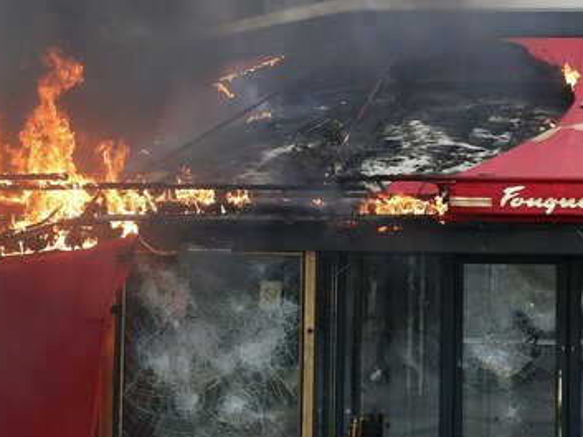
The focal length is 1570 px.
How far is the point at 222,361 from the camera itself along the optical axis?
1069 cm

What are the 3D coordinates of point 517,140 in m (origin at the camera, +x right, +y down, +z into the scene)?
(1.49, -0.51, 10.56)

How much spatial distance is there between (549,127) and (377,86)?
5.04 feet

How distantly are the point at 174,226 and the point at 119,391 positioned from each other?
4.32 ft

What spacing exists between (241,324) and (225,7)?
3497 millimetres

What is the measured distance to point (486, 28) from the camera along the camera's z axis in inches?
469

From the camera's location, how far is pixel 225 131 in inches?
454

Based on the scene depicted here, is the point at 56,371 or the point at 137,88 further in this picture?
the point at 137,88

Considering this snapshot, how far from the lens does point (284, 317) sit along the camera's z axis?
1072cm

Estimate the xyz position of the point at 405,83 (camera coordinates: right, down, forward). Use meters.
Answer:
(0.85, -1.01, 11.84)

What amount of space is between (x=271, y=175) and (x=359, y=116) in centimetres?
124

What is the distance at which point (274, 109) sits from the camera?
1176 centimetres

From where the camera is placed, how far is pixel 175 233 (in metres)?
10.3

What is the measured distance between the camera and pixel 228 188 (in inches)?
375

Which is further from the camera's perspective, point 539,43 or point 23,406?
point 539,43

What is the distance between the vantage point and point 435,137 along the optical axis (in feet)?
35.3

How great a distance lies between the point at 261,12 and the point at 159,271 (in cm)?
310

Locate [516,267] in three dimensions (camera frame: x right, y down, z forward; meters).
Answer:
(1.53, 0.34, 10.90)

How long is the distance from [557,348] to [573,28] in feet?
8.30

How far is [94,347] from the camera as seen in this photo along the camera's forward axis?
383 inches
